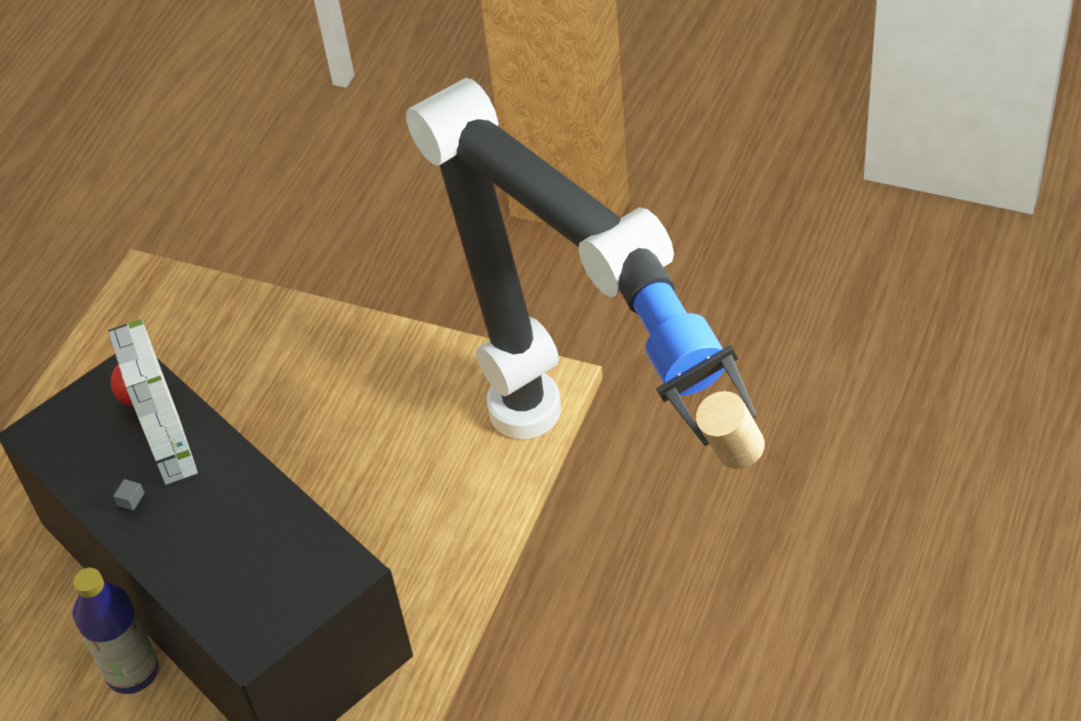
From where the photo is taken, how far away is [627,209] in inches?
138.38

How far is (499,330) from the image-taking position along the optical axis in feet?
7.17

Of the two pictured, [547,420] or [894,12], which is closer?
[547,420]

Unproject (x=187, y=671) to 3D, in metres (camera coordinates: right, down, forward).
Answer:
(-0.404, 0.356, 2.095)

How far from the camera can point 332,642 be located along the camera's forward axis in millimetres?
1972

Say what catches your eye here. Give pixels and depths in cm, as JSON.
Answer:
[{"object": "block", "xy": [128, 495], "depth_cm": 204.7}, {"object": "cylinder", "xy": [730, 430], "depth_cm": 177.7}]

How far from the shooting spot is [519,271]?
343.5 cm

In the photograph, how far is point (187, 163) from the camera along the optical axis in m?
3.70

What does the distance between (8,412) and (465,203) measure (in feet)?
5.09

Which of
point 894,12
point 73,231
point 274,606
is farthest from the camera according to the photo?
point 73,231

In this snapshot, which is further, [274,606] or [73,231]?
[73,231]

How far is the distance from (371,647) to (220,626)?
0.590 feet

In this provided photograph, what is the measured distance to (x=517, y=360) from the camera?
7.247ft

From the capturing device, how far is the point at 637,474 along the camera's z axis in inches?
122.50

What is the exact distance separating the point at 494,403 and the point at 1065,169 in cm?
164.5

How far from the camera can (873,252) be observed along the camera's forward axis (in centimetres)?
339.1

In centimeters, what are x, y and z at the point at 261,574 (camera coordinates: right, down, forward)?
(-30.3, 23.2, 198.7)

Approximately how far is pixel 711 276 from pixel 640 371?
25.8 cm
